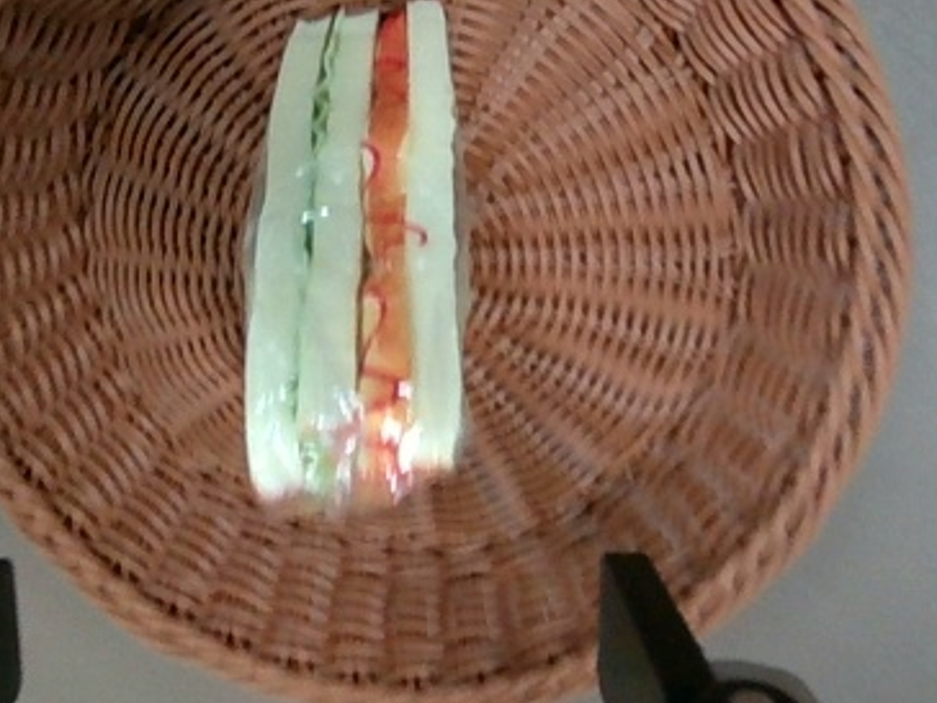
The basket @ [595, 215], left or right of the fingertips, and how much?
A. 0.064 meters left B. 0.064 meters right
B

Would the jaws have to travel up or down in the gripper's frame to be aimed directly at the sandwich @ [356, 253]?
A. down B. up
B

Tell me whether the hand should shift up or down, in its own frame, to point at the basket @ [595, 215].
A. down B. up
B

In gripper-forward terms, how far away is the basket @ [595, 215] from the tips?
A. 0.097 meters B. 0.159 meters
B

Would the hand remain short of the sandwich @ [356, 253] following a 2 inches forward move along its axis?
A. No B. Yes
B

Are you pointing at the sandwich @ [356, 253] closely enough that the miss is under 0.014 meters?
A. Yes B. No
B

